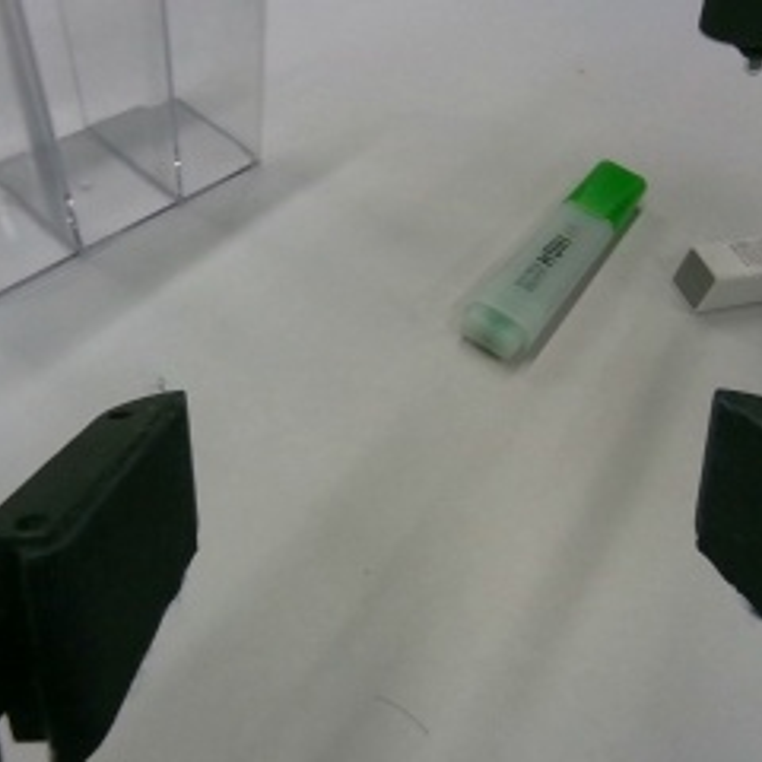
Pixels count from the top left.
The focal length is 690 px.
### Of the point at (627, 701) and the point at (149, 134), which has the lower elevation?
the point at (627, 701)

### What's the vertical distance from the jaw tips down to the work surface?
around 8.0 centimetres

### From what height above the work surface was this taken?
around 17.0 centimetres

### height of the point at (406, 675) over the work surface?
around 0.0 centimetres

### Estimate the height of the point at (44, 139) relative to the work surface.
around 4.6 centimetres

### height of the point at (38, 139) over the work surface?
around 4.7 centimetres

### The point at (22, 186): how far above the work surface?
around 3.5 centimetres

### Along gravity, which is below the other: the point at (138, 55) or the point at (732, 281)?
the point at (732, 281)

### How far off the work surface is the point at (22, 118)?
around 5.5 centimetres

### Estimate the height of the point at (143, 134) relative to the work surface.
around 3.5 centimetres

